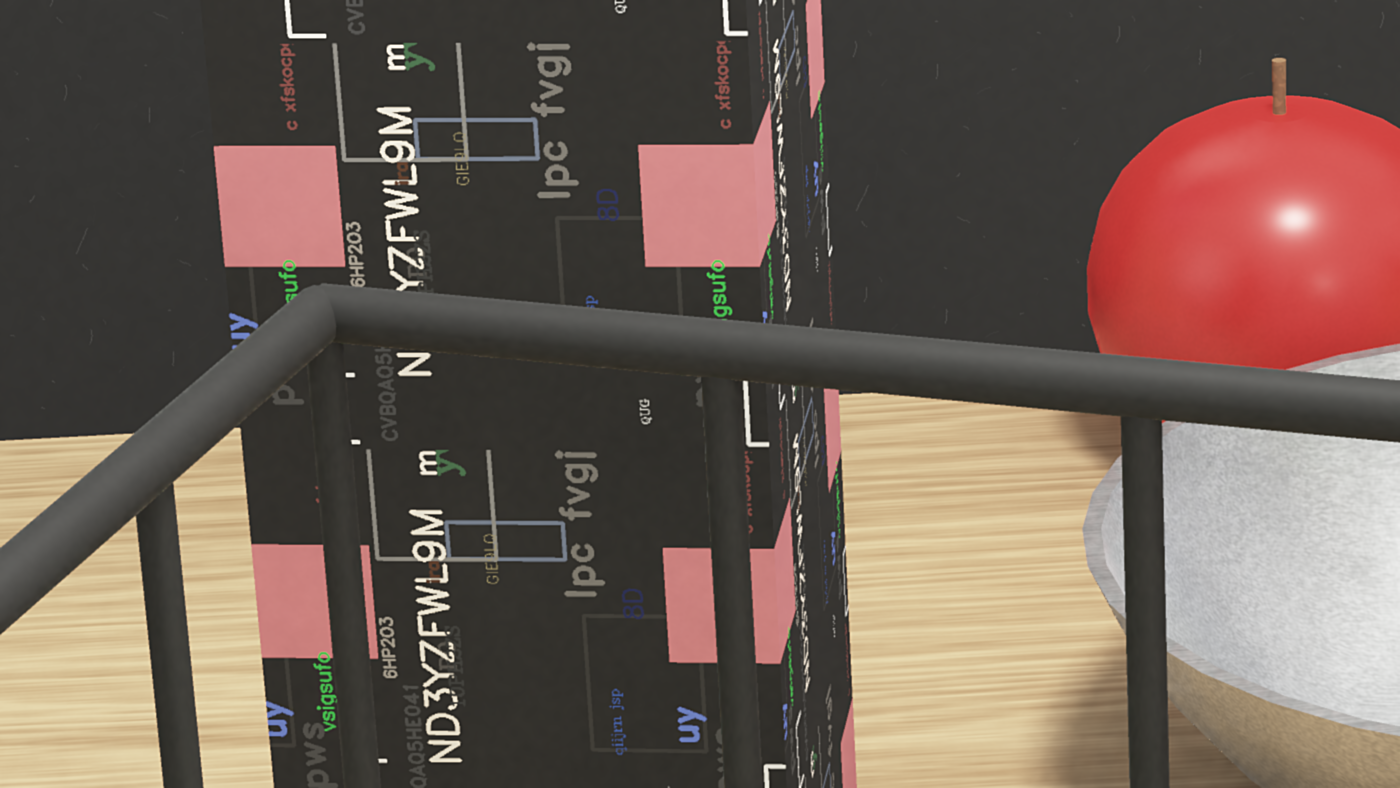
**Distance of the point at (332, 754) from the lens, in centimetres? Tell me briefly.**
It's roughly 70.3 cm from the lens.

**Distance of the point at (134, 305) from the lens, in centimetres? Tell me briefly.**
It's roughly 130.8 cm from the lens.

**Distance of the point at (649, 353) from the lens, in centimetres? Tell me briefly.**
It's roughly 60.3 cm from the lens.

**Distance of the point at (1226, 582) from the lens, in centimetres? Tell me briefly.**
It's roughly 86.8 cm from the lens.

**Distance of the point at (579, 735) from the lens, in centimetres? Tell me briefly.**
It's roughly 69.7 cm from the lens.

**Distance of the point at (760, 134) from the lens, in centimetres? Tell me briefly.**
It's roughly 66.8 cm from the lens.

**In this picture, how far from the camera is the point at (1002, 346), in centimetres? Tell me briefly.**
59.1 cm, roughly.

**If you stretched a string from the point at (1226, 582) straight to the point at (649, 353), how long would it be, in centimetres? Tell me briefly.**
Around 28.3 cm.

